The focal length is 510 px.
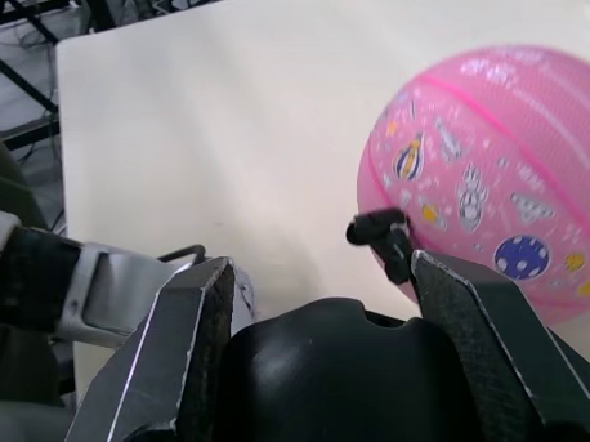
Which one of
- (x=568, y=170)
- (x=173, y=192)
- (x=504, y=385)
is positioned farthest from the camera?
(x=173, y=192)

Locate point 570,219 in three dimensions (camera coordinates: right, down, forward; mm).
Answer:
(133, -1, 247)

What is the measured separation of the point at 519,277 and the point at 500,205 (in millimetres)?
40

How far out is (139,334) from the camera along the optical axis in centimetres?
6.8

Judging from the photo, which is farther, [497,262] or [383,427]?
[497,262]

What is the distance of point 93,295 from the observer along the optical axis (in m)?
0.282

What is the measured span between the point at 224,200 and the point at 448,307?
1.301 ft

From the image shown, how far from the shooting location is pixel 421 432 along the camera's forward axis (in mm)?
68

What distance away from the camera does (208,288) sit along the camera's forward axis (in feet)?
0.263

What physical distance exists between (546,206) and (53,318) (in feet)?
0.865

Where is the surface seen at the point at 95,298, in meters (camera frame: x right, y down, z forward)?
(-0.114, 0.044, 0.282)

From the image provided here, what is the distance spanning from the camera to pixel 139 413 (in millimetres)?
57

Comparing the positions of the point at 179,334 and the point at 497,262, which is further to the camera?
the point at 497,262

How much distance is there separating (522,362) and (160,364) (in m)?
0.045

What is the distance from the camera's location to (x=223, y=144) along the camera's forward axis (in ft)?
1.699

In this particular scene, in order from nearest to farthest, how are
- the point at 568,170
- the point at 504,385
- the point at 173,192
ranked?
the point at 504,385 < the point at 568,170 < the point at 173,192

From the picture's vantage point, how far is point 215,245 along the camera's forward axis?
434mm

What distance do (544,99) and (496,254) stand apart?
0.080m

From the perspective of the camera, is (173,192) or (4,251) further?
(173,192)

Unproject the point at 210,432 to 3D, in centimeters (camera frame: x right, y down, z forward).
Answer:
(-1.2, 3.0, 7.1)

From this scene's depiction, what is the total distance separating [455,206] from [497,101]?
0.057 m

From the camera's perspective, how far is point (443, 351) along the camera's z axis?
79 mm

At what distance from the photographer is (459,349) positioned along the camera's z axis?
0.258ft
